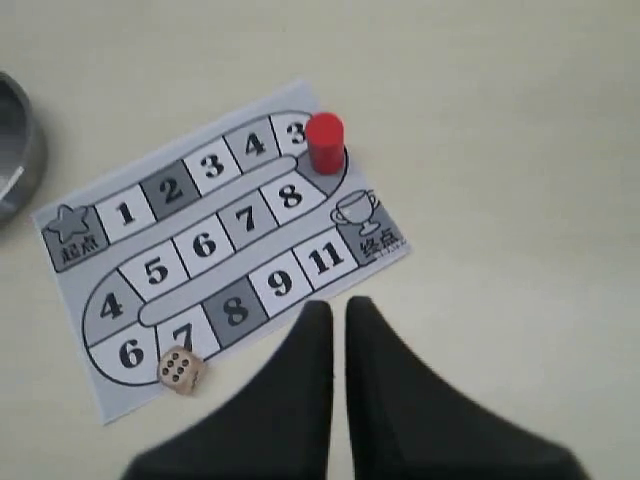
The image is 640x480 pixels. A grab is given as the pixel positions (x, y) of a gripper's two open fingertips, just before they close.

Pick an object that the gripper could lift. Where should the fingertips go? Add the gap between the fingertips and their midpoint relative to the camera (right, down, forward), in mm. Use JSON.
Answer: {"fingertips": [[161, 353], [210, 388]], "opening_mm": 52, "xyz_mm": [-110, 124, 410]}

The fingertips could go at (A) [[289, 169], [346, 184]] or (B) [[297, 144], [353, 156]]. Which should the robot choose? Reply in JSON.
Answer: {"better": "B", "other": "slips"}

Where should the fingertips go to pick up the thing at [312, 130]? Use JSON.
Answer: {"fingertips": [[295, 149], [355, 144]]}

